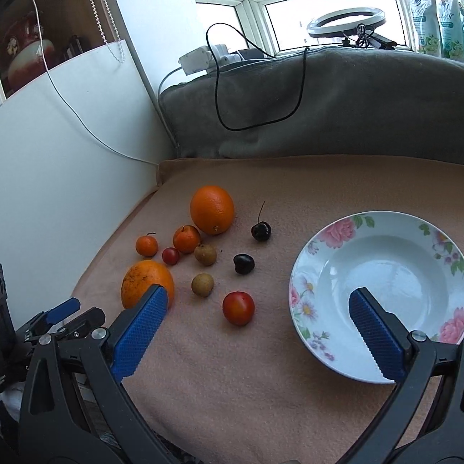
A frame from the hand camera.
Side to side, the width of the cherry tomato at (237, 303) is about 3 cm.
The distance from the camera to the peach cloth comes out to 15 cm.
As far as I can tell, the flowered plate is 18 cm from the camera.
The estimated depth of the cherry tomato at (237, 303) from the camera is 20 cm.
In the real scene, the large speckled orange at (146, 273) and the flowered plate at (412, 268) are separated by 29 cm, point to point.
